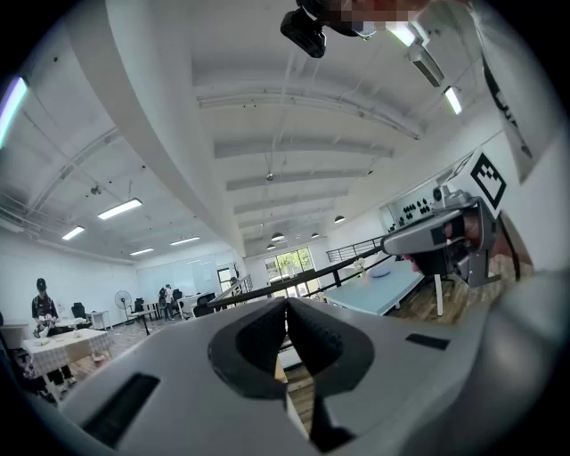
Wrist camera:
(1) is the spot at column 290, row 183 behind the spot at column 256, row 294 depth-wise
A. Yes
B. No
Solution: A. Yes
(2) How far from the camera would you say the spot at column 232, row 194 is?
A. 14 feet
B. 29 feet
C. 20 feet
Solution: A. 14 feet
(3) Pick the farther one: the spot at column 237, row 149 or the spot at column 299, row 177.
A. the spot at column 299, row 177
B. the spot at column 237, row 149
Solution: A. the spot at column 299, row 177
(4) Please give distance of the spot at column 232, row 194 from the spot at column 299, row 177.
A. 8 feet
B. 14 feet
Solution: A. 8 feet
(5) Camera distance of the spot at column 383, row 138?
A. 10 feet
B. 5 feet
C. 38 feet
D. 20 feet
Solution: A. 10 feet
